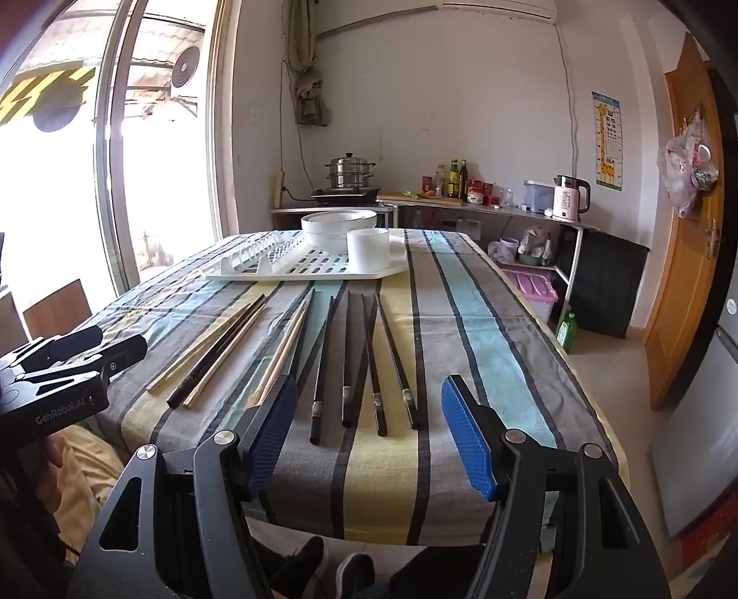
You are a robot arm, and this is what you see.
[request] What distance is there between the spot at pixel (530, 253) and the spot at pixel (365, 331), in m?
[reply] 1.604 metres
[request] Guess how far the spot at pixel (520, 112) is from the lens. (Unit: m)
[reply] 1.269 metres
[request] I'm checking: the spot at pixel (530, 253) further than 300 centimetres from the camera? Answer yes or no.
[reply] no
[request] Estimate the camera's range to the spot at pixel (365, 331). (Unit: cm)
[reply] 31.0 centimetres
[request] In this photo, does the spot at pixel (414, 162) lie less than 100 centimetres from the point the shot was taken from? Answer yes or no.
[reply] no
